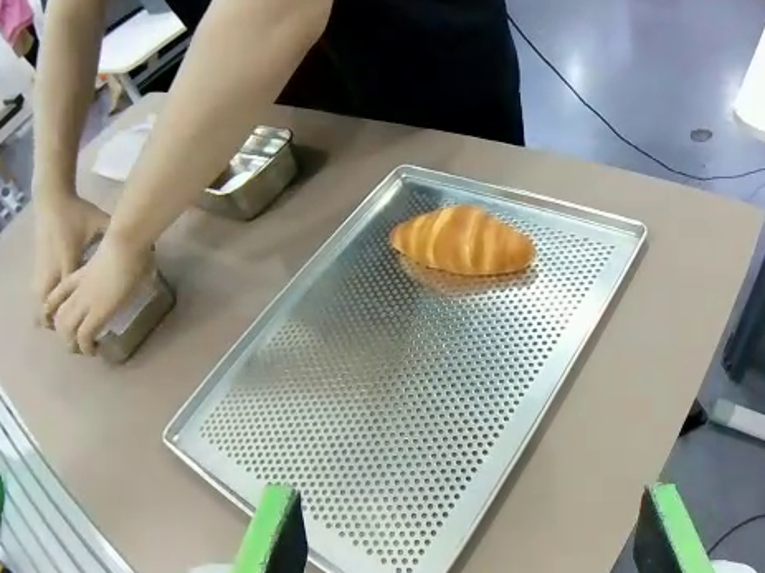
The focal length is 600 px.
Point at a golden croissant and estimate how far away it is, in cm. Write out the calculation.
Location: (461, 238)
Opposite edges: (462, 205), (462, 273)
Span in pixels = 273 - 205 = 68 px
True span ≈ 6.4 cm
Distance = focal length × true span / span in pixels = 600 × 6.4 / 68 = 56.5 cm
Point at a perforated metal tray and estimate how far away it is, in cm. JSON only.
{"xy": [389, 390], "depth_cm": 50.5}
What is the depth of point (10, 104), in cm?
147.8
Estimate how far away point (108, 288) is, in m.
0.502
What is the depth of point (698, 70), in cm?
225.6
